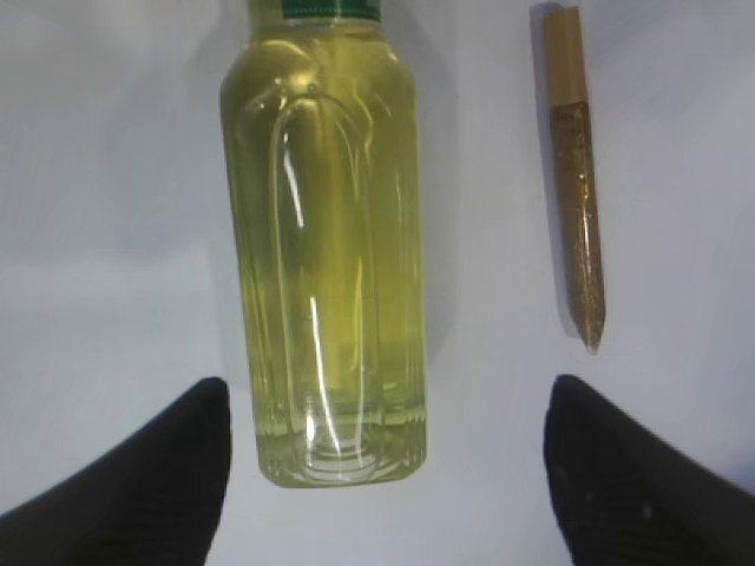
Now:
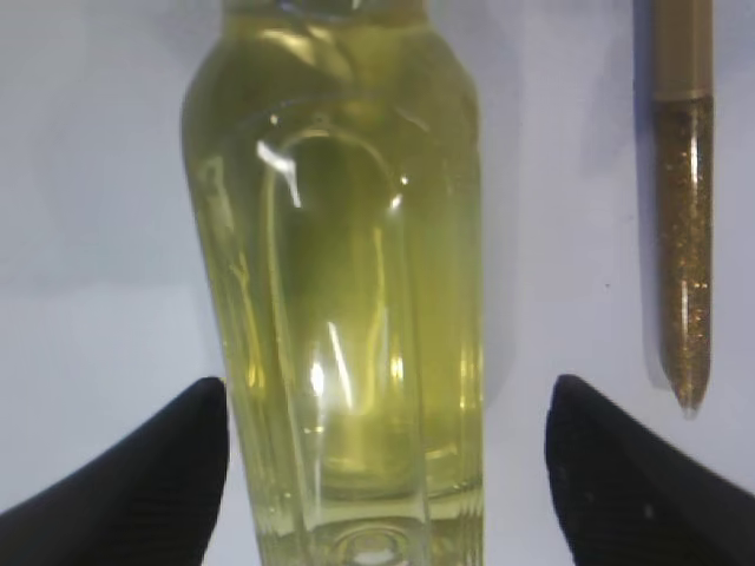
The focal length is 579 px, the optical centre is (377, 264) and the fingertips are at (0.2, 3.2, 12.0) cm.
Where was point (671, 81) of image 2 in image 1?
[560, 92]
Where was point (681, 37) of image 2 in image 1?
[563, 60]
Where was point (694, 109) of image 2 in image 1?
[575, 111]
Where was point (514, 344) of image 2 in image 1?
[458, 300]
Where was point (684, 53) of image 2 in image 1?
[566, 72]
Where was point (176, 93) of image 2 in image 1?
[209, 88]
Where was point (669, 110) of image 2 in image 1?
[558, 112]
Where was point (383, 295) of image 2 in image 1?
[352, 238]
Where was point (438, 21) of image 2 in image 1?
[392, 42]
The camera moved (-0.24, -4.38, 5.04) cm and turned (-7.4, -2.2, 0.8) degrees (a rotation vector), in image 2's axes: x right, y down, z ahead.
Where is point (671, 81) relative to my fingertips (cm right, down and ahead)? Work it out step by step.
In image 1: (560, 92)
Lens distortion: small
Without the rotation = (560, 92) rotated by (7.4, 2.2, -0.8) degrees = (591, 1)
Parallax in x = 591 - 671 = -80 px
Pixels from centre = 591 - 377 = 214 px
Depth = (focal length * move right - pixels from centre * move ahead) / parallax = (579 * (-0.24) - 214 * 5.04) / (-80) = (-138.96 - 1078.56) / (-80) = -1217.52 / (-80) = 15.2 cm
Right of the camera ≈ 7.6 cm
Down from the camera ≈ -4.7 cm
From the fingertips = (right, down, depth) - fingertips = (7.6, -4.7, 15.2) - (0.2, 3.2, 12.0) = (7.4, -7.9, 3.2) cm
Between the fingers? no
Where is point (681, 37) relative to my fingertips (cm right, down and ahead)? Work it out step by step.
In image 1: (563, 60)
Lens distortion: small
Without the rotation = (563, 60) rotated by (7.4, 2.2, -0.8) degrees = (596, -35)
Parallax in x = 596 - 681 = -85 px
Pixels from centre = 596 - 377 = 219 px
Depth = (focal length * move right - pixels from centre * move ahead) / parallax = (579 * (-0.24) - 219 * 5.04) / (-85) = (-138.96 - 1103.76) / (-85) = -1242.72 / (-85) = 14.6 cm
Right of the camera = (x - centre x) * depth / focal length = (681 - 377) * 14.6 / 579 = 7.7 cm
Down from the camera = (y - centre y) * depth / focal length = (37 - 264) * 14.6 / 579 = -5.7 cm
From the fingertips = (right, down, depth) - fingertips = (7.7, -5.7, 14.6) - (0.2, 3.2, 12.0) = (7.5, -8.9, 2.6) cm
Between the fingers? no
